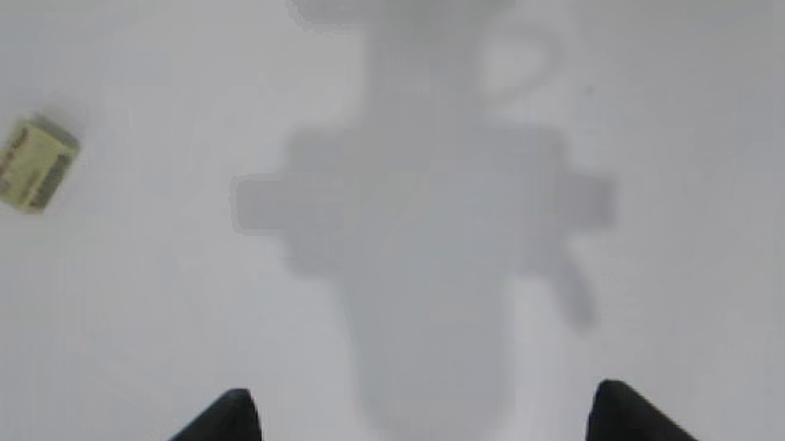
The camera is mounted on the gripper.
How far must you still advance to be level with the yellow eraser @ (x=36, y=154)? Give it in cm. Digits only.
14.8
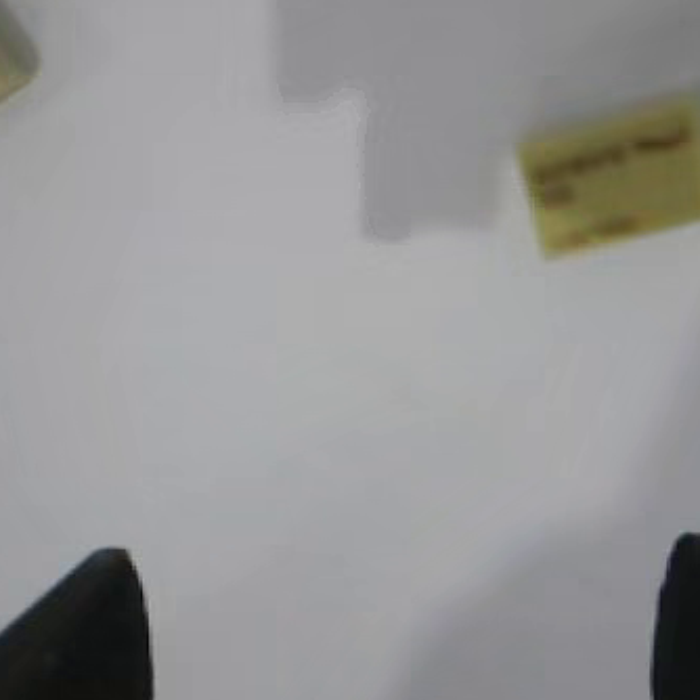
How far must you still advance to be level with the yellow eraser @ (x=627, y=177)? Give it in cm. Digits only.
8.0
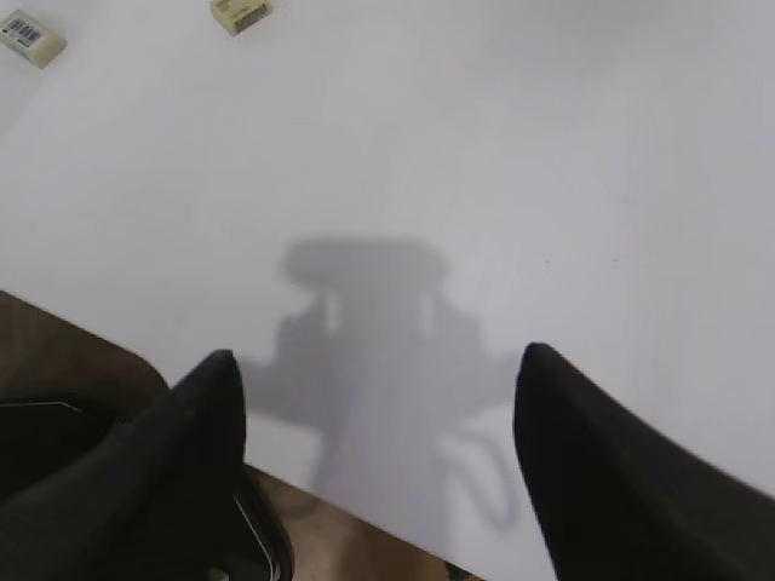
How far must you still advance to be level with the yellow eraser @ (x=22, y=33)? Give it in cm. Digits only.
27.9
